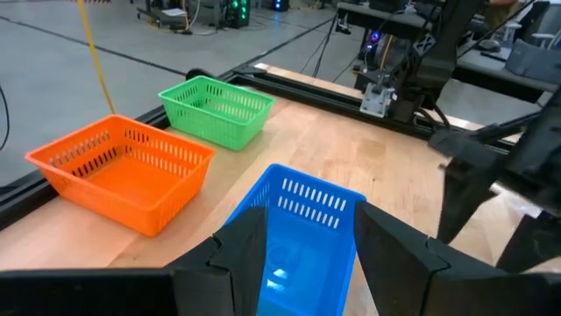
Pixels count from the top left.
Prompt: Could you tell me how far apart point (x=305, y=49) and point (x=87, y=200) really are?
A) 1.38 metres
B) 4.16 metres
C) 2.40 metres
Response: B

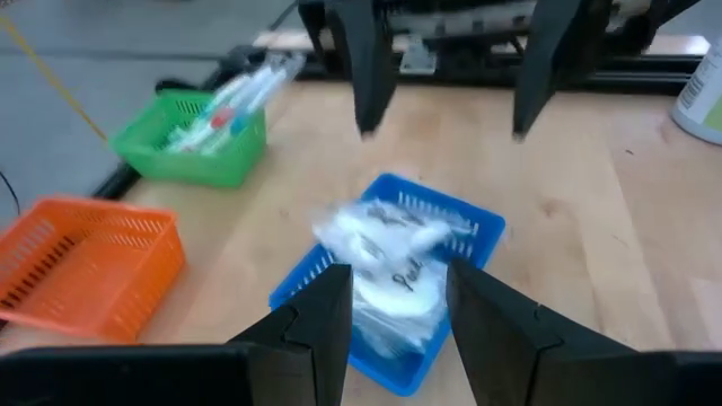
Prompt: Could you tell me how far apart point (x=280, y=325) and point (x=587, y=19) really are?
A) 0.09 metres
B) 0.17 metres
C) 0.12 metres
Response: B

